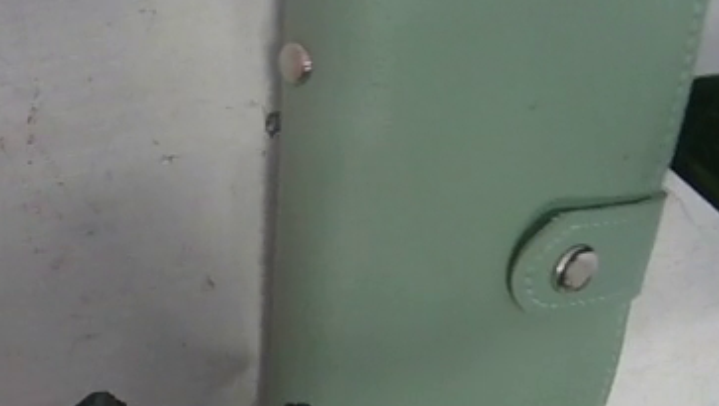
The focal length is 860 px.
Prompt: Quick one: depth of the point at [50, 313]?
Response: 140 millimetres

Prompt: which is nearer, the point at [329, 60] or the point at [571, 268]
Response: the point at [329, 60]

Prompt: I need to know which is nearer the camera, the point at [444, 393] or the point at [282, 52].
Response: the point at [282, 52]

Prompt: Is distance camera to the point at [117, 244] smaller than 290 millimetres? (Y/N)
Response: Y

Prompt: Is the point at [399, 347] at less than 280 millimetres from the camera? (Y/N)
Response: Y

Prompt: What is the true 3D distance from the point at [571, 268] to the point at [444, 393]?
Response: 33 millimetres

Prompt: Find the distance between the point at [329, 60] and the point at [117, 244].
Response: 46 millimetres

